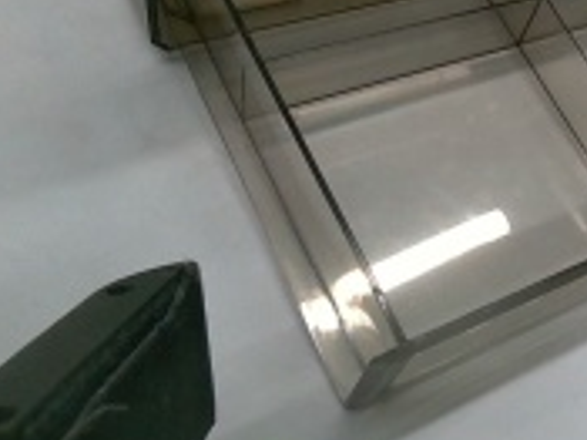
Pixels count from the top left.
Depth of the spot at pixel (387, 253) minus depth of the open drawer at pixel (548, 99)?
Approximately -2.4 cm.
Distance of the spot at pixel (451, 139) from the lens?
Its depth is about 16.7 cm.
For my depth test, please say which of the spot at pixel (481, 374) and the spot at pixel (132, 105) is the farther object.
It would be the spot at pixel (132, 105).
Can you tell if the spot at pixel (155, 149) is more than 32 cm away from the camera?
No
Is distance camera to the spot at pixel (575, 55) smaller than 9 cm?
No
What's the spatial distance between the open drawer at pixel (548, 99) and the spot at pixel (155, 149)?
They're about 9.4 cm apart.
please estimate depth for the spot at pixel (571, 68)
Its depth is about 18.1 cm.
